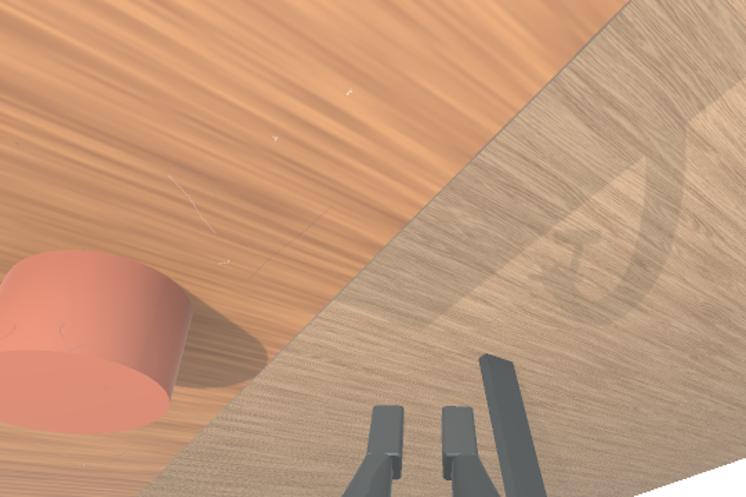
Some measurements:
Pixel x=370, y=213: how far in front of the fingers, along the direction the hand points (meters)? Roughly 0.026 m ahead of the tips.
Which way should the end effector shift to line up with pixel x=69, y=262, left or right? That's left.
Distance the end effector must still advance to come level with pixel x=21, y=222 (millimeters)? 13 mm more.
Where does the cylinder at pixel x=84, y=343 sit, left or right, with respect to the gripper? Looks like left.
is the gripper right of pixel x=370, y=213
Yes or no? Yes.
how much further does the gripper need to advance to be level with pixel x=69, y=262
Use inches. 0.6 in or so.
